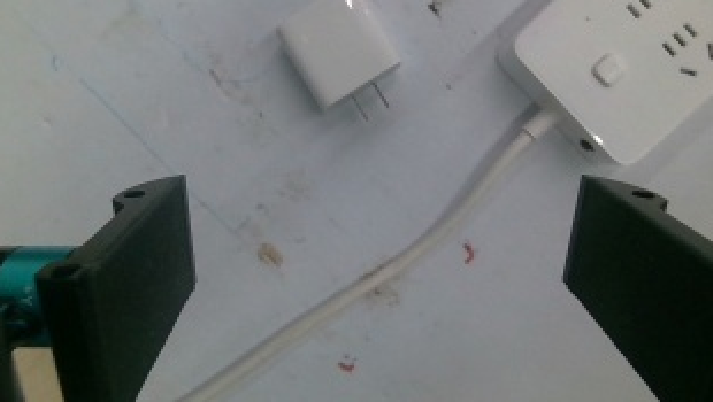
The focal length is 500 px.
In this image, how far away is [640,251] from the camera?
8.9 cm

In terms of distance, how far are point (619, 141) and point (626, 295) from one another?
179 millimetres

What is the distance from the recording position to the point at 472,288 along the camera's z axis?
284 millimetres

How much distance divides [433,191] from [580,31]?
4.20 inches

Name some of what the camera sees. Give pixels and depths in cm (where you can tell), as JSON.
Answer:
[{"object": "adapter", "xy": [339, 42], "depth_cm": 24.8}, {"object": "cord", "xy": [362, 288]}]

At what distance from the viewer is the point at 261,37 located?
27.3cm

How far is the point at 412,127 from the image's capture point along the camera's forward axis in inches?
10.87

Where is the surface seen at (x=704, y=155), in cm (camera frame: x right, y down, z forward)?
(18.7, -2.5, 27.4)

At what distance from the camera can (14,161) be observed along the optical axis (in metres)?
0.283

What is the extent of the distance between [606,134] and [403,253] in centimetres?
11.8

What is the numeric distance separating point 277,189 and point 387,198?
6.2 centimetres

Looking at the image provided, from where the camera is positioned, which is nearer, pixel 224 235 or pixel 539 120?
pixel 539 120

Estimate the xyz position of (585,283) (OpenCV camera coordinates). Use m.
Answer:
(0.050, 0.018, 0.111)

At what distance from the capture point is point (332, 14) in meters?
0.247

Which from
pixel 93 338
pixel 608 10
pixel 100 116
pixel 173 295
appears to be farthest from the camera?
pixel 100 116

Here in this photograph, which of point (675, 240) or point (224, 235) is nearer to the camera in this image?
point (675, 240)

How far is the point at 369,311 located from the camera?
28.7 cm

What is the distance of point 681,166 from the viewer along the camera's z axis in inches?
10.84
